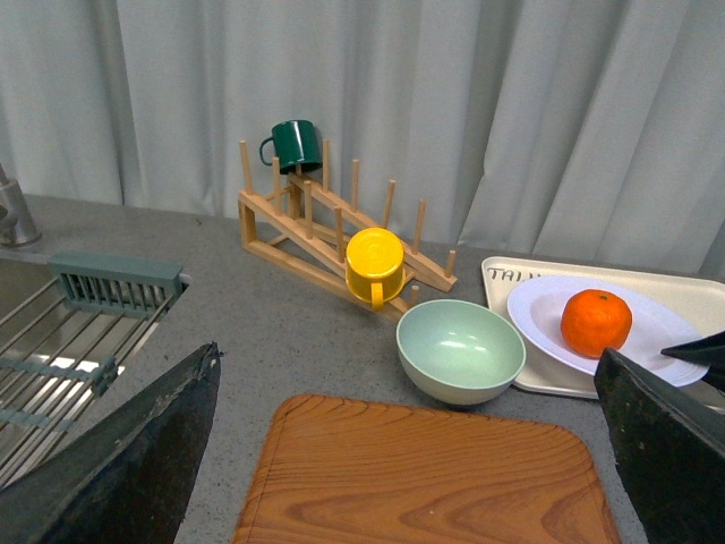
The surface at (461, 405) and the surface at (324, 180) sit about 42.5cm from each other.
Looking through the camera, the surface at (664, 92) is about 61.1cm away.
In the real scene, the surface at (697, 203) and the surface at (562, 326) are separated by 34.8cm, point to point.
Going straight from the surface at (450, 494) to the surface at (664, 92) covers 59.9cm.
In terms of distance to the camera, between the surface at (324, 180) and the surface at (562, 326) the larger belongs to the surface at (324, 180).
Depth comparison of the surface at (697, 203) and the surface at (461, 405): the farther is the surface at (697, 203).
